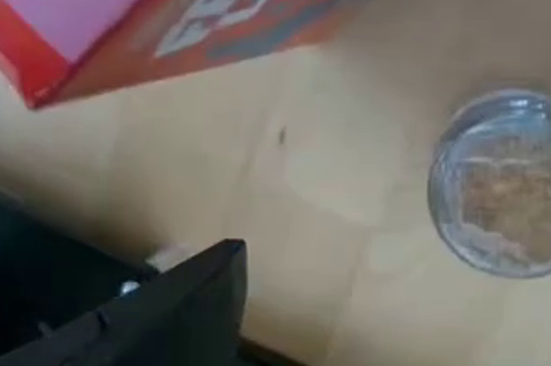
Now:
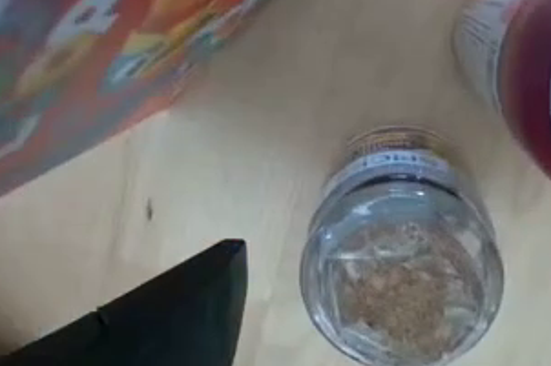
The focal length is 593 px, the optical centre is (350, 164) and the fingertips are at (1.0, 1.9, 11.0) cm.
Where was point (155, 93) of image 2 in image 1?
[321, 16]
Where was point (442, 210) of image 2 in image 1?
out of view
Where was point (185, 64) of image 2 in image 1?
out of view
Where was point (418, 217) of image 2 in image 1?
[542, 133]
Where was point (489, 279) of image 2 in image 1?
out of view
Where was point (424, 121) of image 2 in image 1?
[540, 76]
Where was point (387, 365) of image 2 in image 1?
[497, 264]
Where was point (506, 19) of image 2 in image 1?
out of view
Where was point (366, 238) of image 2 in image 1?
[493, 146]
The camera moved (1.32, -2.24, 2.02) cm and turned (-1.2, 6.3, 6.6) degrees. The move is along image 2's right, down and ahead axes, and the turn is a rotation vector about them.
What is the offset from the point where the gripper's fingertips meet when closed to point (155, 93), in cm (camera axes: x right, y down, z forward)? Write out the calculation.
Same point in image 1: (321, 16)
Lens distortion: small
Corrected for the turn = (321, 16) rotated by (1.2, -6.3, -6.6) degrees = (237, 9)
Disparity in y = 9 - 93 = -84 px
Pixels from centre = 9 - 164 = -155 px
Depth = (focal length · move down - pixels from centre · move ahead) / disparity = (593 · (-2.24) - (-155) · 2.02) / (-84) = (-1328.32 - (-313.1)) / (-84) = -1015.22 / (-84) = 12.1 cm
Right of the camera = (x - centre x) · depth / focal length = (155 - 350) · 12.1 / 593 = -4.0 cm
Down from the camera = (y - centre y) · depth / focal length = (93 - 164) · 12.1 / 593 = -1.4 cm
Offset = (right, down, depth) - fingertips = (-4.0, -1.4, 12.1) - (1.0, 1.9, 11.0) = (-5.0, -3.3, 1.1) cm
Between the fingers? no
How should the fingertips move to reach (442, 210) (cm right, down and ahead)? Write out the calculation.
Same point in image 1: out of view, so can't triangulate
Depth ≈ 11.1 cm
Right of the camera = (x - centre x) · depth / focal length = (442 - 350) · 11.1 / 593 = 1.7 cm
Down from the camera = (y - centre y) · depth / focal length = (210 - 164) · 11.1 / 593 = 0.9 cm
Offset = (right, down, depth) - fingertips = (1.7, 0.9, 11.1) - (1.0, 1.9, 11.0) = (0.7, -1.0, 0.1) cm
Between the fingers? yes
